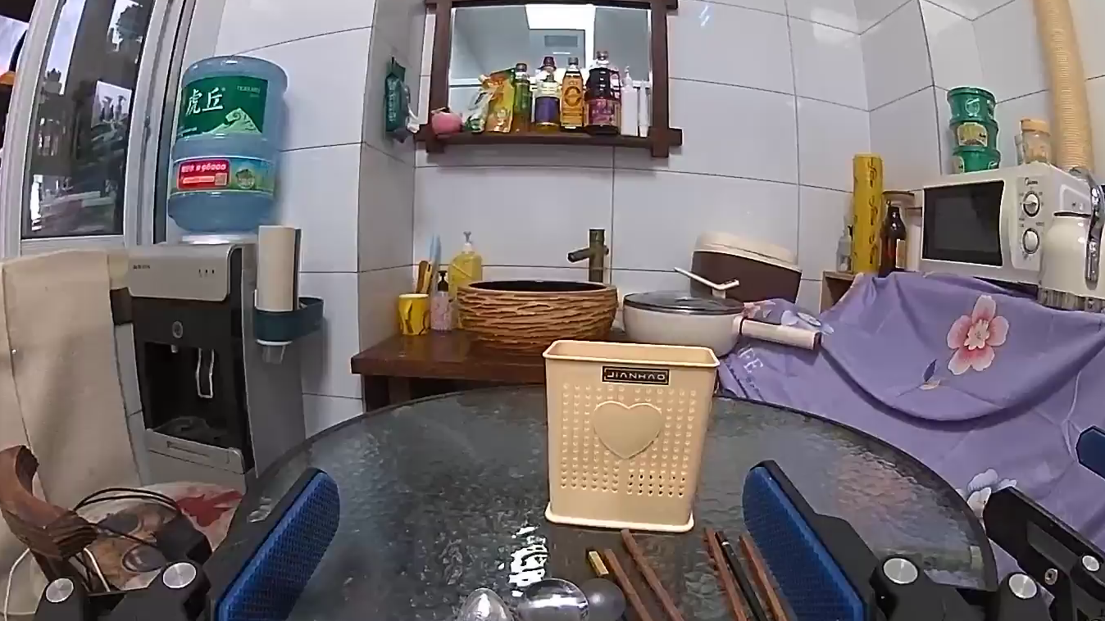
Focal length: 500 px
Image-space vertical direction needed to move the cream perforated utensil holder seen at (627,410) onto the woven basin seen at (513,314): up or down?
up
Is the cream perforated utensil holder seen at (627,410) narrow enough relative to a 80 mm gripper opening? (Y/N)
N
If the robot picked up the cream perforated utensil holder seen at (627,410) and set it down at the woven basin seen at (513,314), would the object move farther from the camera or closer to the camera?
farther
